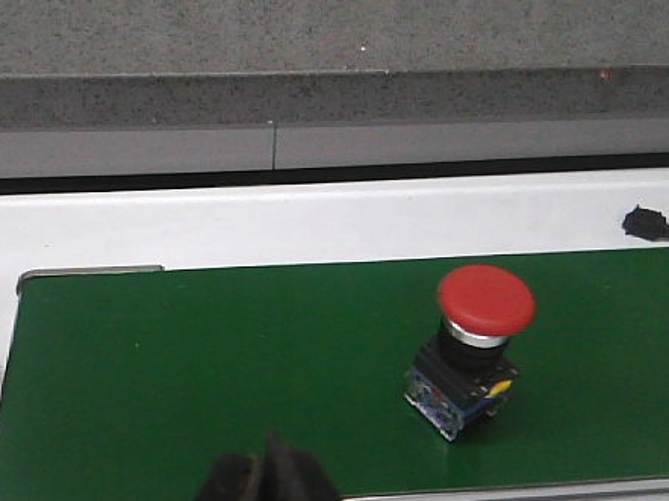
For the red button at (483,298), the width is 4 cm.
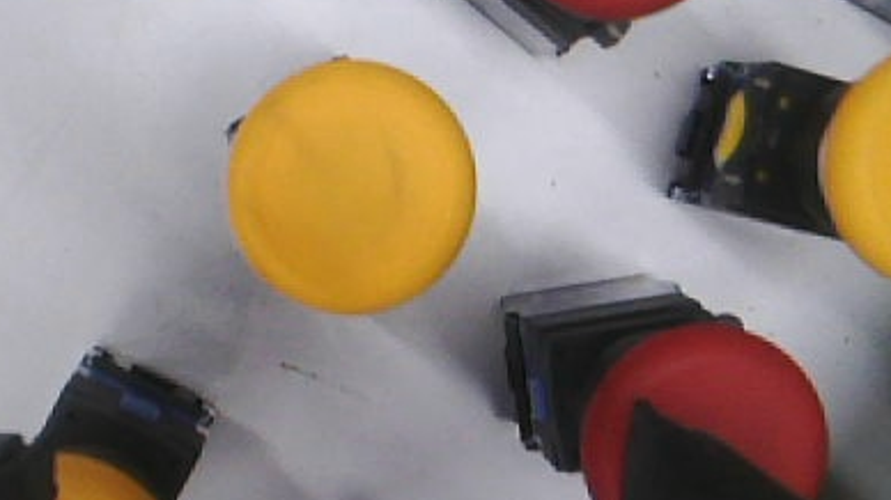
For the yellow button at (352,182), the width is 4 cm.
